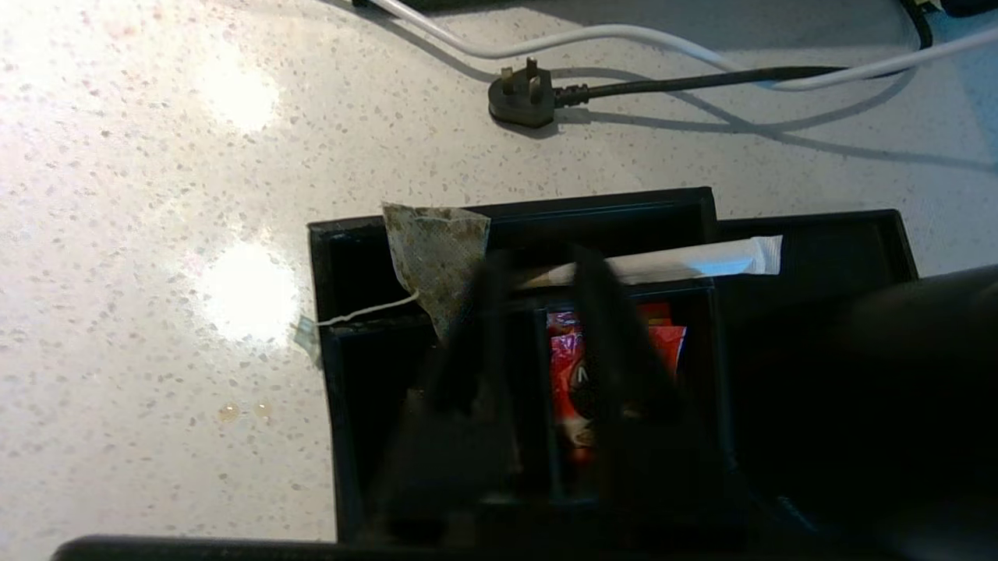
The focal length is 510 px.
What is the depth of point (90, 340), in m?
0.234
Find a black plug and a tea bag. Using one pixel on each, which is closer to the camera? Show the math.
Black plug: pixel (521, 92), depth ≈ 28.6 cm
Tea bag: pixel (438, 236), depth ≈ 16.3 cm
Compare the depths: 16.3 < 28.6
Closer to the camera: tea bag
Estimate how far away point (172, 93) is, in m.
0.267
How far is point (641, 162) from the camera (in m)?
0.308
